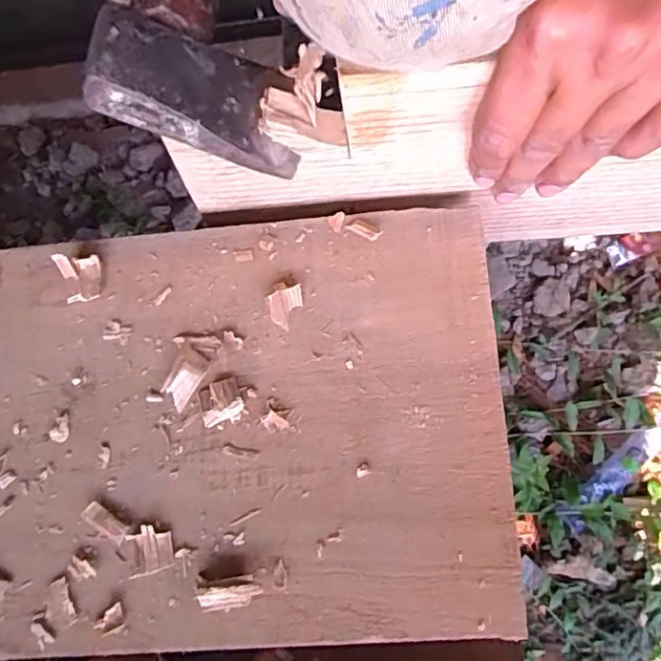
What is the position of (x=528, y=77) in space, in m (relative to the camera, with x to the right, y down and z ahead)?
(0.071, -0.091, 0.213)

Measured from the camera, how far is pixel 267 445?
0.262m

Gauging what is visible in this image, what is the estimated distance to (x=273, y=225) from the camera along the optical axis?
302 mm

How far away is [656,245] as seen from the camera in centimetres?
131.4

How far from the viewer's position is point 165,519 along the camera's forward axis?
0.254 m

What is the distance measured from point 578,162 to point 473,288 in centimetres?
7.1

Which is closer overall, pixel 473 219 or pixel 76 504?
pixel 76 504

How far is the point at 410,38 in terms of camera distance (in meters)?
0.169

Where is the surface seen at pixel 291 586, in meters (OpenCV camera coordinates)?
(-0.016, 0.103, 0.238)

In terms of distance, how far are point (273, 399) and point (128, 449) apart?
0.228ft

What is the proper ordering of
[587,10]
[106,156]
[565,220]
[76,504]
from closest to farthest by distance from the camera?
[587,10] < [76,504] < [565,220] < [106,156]

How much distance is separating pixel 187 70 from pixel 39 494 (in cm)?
19.6

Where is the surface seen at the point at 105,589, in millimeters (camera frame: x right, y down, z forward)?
(-94, 108, 246)

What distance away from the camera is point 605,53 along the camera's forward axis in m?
0.198

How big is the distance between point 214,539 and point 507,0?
0.221 m

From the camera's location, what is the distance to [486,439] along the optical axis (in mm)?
252

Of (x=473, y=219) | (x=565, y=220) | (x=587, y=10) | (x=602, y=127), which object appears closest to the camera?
(x=587, y=10)

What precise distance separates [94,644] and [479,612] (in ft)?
0.506

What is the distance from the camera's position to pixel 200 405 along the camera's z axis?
0.885ft

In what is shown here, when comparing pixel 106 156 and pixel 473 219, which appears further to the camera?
pixel 106 156

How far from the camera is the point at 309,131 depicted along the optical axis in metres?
0.270

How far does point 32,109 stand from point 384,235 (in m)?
1.644

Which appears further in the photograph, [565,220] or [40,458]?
[565,220]
